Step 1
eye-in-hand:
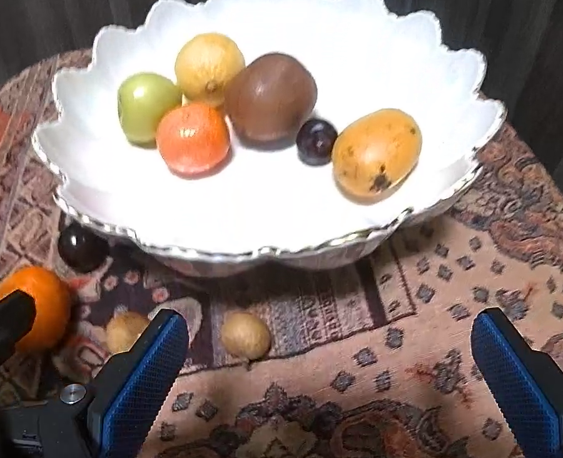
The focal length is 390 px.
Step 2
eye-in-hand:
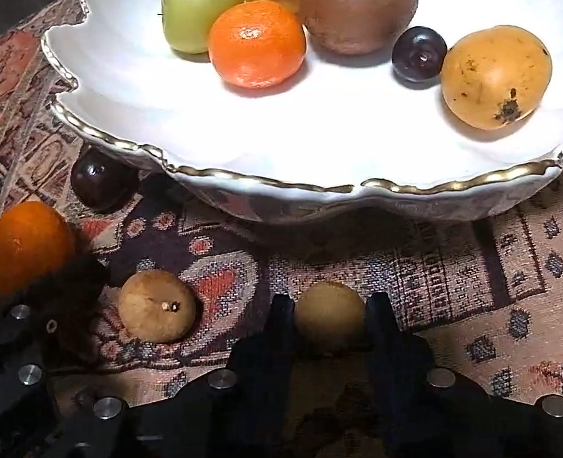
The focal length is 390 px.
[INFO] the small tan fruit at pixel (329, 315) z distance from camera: 110 millimeters.
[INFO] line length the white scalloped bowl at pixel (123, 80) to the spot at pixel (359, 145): 112 millimeters.
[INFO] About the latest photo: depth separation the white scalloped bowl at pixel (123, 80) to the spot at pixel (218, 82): 26 millimeters.
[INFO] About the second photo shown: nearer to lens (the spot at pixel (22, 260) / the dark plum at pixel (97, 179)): The spot at pixel (22, 260).
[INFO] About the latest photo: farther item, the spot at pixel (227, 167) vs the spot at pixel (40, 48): The spot at pixel (40, 48).
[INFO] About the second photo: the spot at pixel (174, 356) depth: 129 millimeters.
